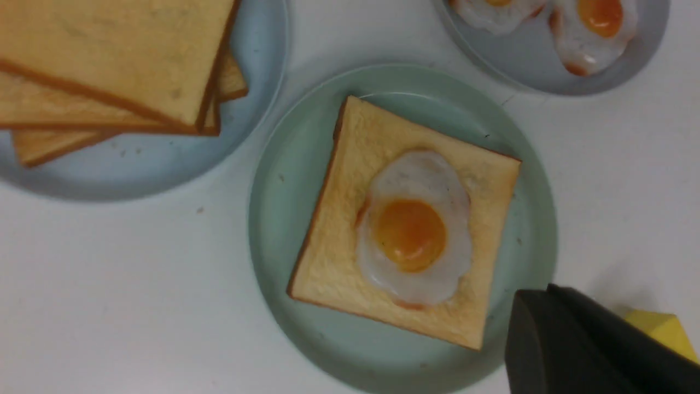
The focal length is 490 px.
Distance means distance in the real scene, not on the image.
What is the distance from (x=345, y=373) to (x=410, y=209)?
96 millimetres

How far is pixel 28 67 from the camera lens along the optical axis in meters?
0.225

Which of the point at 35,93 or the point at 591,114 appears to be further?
the point at 591,114

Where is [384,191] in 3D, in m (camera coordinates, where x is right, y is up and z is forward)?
(0.017, 0.006, 0.272)

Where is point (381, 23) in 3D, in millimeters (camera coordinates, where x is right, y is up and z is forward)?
(19, 123, 339)

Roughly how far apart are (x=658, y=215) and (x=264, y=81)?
289 mm

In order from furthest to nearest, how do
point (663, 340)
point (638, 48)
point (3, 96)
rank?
1. point (638, 48)
2. point (663, 340)
3. point (3, 96)

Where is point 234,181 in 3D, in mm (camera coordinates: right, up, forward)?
(-68, 12, 282)

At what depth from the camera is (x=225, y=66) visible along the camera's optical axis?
270 millimetres

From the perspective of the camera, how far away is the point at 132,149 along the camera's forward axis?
272 millimetres

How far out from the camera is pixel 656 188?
14.14 inches

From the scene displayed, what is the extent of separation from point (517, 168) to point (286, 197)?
0.138 m

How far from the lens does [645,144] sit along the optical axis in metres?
0.365

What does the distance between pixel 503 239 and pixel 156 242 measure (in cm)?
20.9

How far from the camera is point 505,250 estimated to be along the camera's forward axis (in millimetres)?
317

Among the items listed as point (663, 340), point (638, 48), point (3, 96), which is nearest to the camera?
point (3, 96)

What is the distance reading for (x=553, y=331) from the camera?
9.7 centimetres

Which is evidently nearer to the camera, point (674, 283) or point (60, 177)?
point (60, 177)

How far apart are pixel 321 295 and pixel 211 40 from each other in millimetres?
141

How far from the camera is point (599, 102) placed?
36.4 centimetres

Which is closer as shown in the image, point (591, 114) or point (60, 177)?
point (60, 177)

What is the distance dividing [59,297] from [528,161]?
281 mm

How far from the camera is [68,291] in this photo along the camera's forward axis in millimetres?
256
